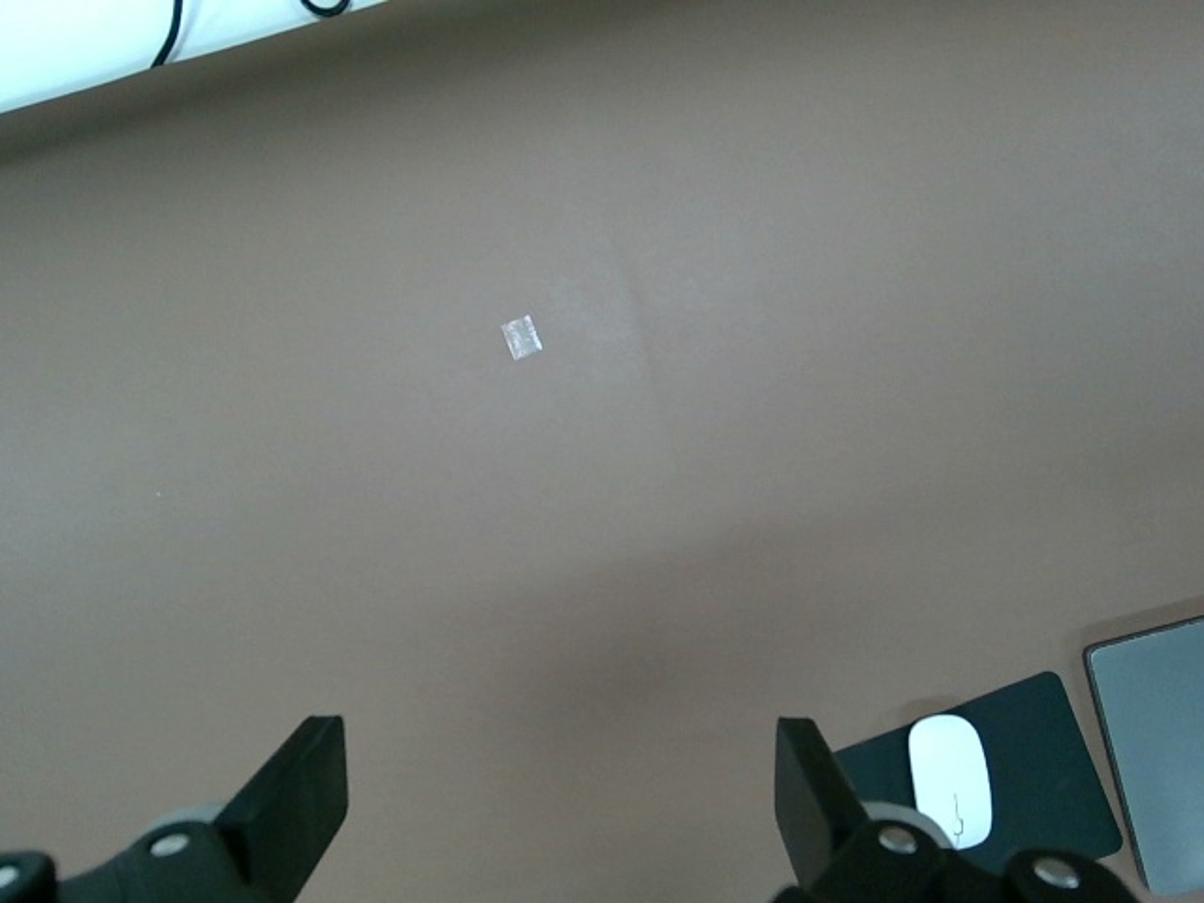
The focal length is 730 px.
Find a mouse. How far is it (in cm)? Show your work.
Pixel: (950, 779)
Edge pixels: (915, 786), (987, 777)
Size in the image = √((987 - 915)² + (786 - 777)²) = 73 px
Physical size ≈ 5.7 cm
Depth = focal length · physical size / size in the image = 730 · 5.7 / 73 = 57.0 cm
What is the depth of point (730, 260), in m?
0.572
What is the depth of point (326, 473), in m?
0.592
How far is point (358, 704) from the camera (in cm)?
60.3
